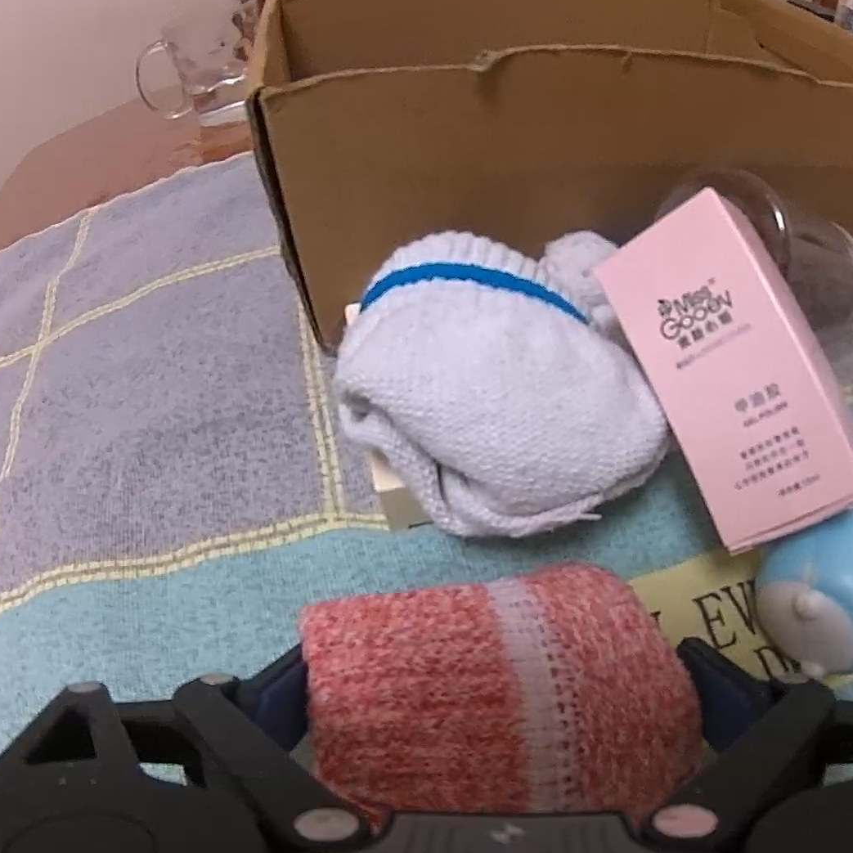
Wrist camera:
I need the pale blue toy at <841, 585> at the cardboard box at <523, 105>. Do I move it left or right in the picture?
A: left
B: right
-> A
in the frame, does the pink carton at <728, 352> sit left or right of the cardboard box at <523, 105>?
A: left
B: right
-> B
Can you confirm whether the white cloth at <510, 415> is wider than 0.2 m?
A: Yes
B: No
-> B
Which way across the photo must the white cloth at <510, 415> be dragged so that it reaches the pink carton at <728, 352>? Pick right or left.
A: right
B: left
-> A
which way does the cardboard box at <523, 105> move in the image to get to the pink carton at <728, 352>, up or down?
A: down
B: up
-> A
